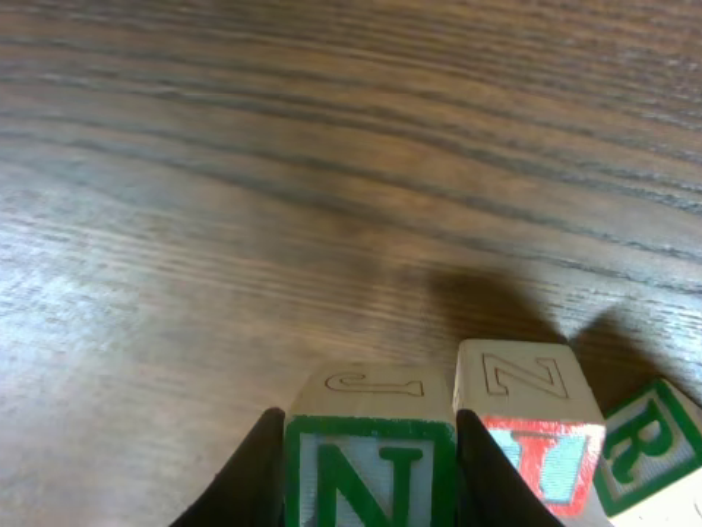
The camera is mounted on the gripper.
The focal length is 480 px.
In this photo, of the spot at pixel (x=291, y=463) and the spot at pixel (x=170, y=289), the more distant one is the spot at pixel (x=170, y=289).
In this photo, of the spot at pixel (x=492, y=502) and the spot at pixel (x=481, y=157), the more distant one is the spot at pixel (x=481, y=157).
The direct distance between the spot at pixel (x=10, y=27) and the spot at pixel (x=170, y=289) works out to 7 centimetres.
